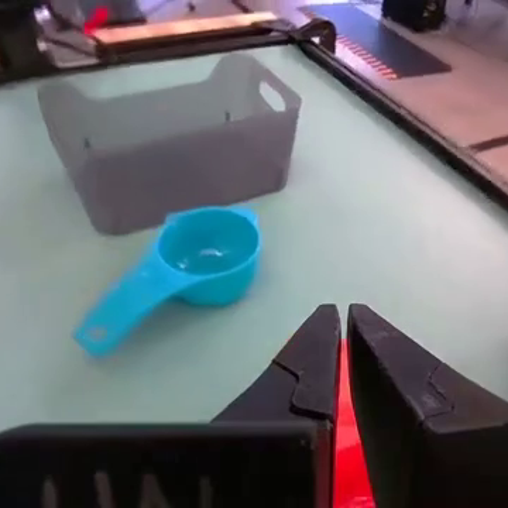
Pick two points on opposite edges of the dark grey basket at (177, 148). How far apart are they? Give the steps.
True size ~ 17.6 cm
Edges: (62, 162), (295, 126)
Size in pixels = sqrt((295 - 62)**2 + (162 - 126)**2) = 236 px
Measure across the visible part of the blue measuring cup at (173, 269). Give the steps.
True size ~ 11.1 cm
Edges: (99, 300), (260, 235)
Size in pixels = sqrt((260 - 99)**2 + (300 - 235)**2) = 174 px
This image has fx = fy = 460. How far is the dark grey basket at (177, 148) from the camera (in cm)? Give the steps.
Depth = focal length * true size / size in pixels = 460 * 17.6 / 236 = 34.3 cm
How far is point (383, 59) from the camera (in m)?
2.717
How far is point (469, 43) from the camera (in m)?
3.030
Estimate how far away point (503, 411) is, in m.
0.060
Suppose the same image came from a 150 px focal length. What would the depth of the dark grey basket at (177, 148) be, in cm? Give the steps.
Depth = focal length * true size / size in pixels = 150 * 17.6 / 236 = 11.2 cm
